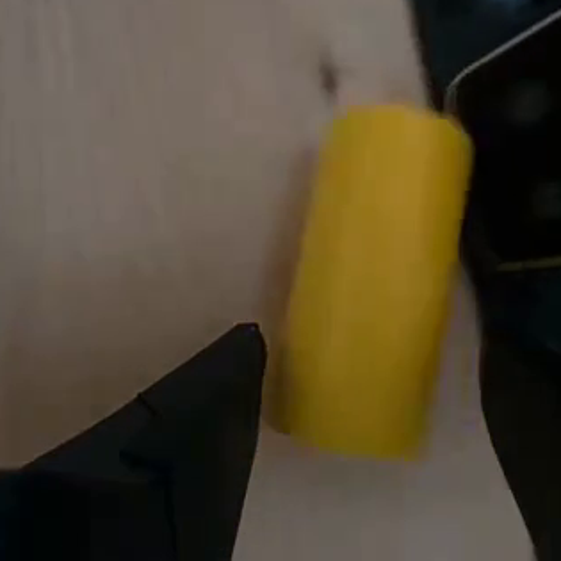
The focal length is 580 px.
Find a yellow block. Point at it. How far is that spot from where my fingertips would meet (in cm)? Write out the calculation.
Where the fingertips would meet: pixel (376, 346), depth ≈ 11.0 cm
Yellow block: pixel (367, 308), depth ≈ 10.1 cm
Forward = object depth - fingertip depth = 10.1 - 11.0 = -0.9 cm
Right of the fingertips ≈ -0.2 cm
Down from the fingertips ≈ -0.8 cm
Distance = sqrt(forward^2 + right^2 + down^2) = sqrt((-0.9)^2 + (-0.2)^2 + (-0.8)^2) = 1.2 cm
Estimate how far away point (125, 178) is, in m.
0.114
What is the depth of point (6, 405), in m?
0.103
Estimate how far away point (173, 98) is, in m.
0.119
